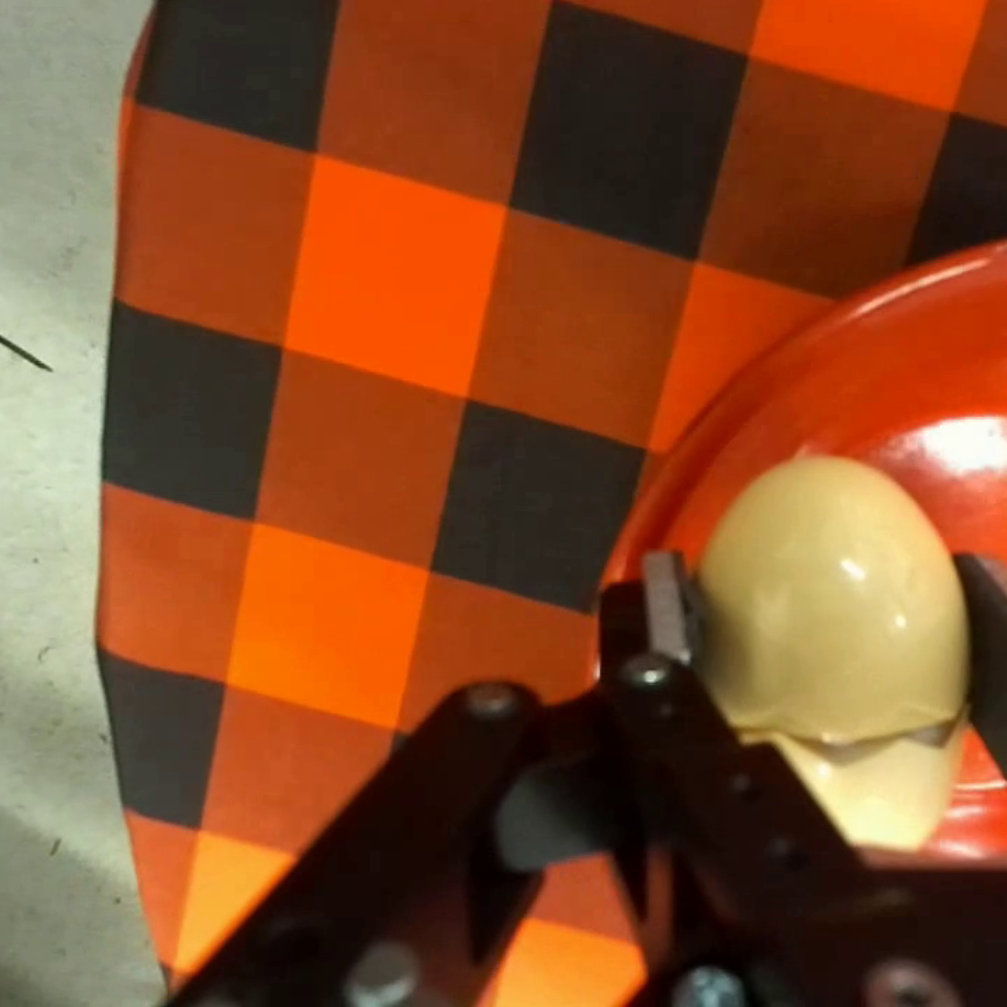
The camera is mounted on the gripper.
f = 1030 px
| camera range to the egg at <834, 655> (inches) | 5.8 |
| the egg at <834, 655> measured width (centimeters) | 3.8 |
